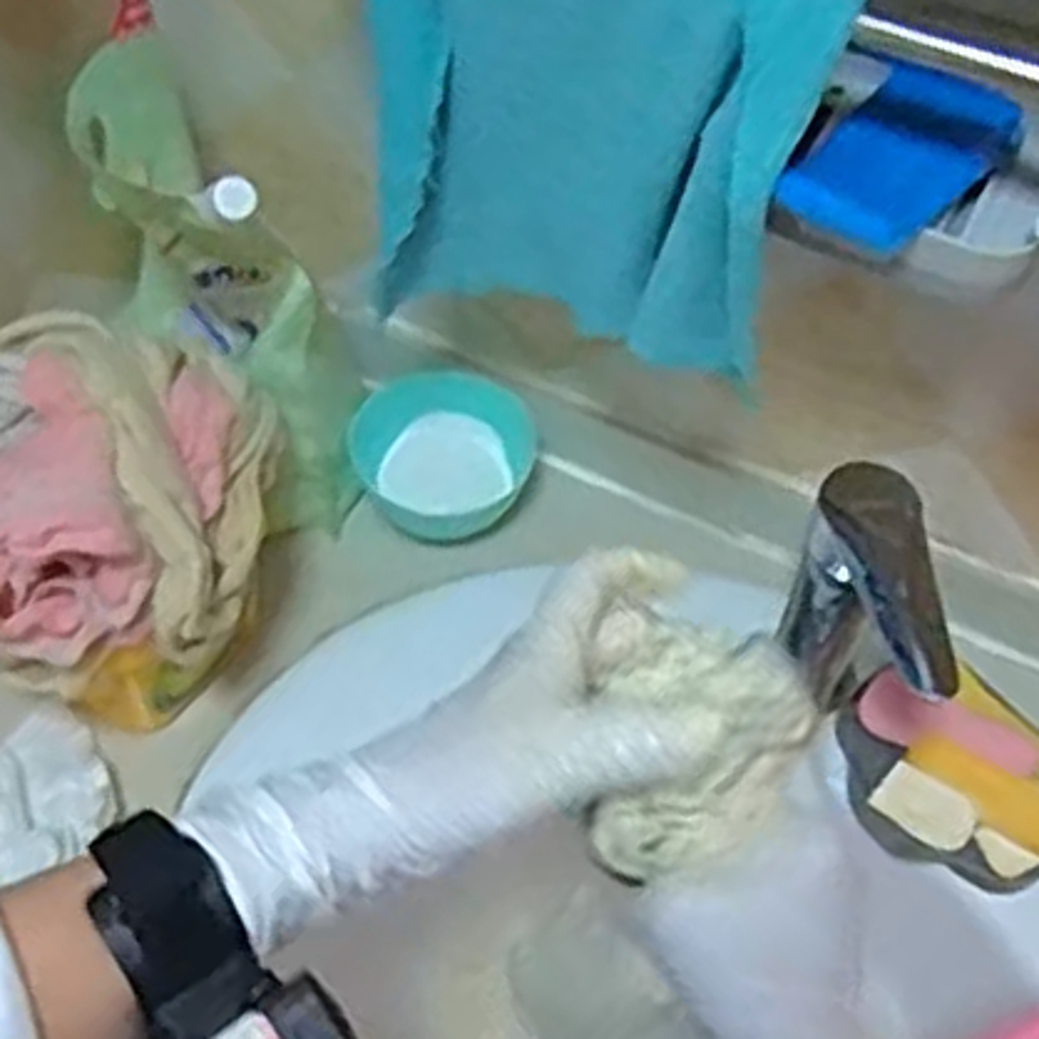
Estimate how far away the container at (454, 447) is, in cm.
82.6
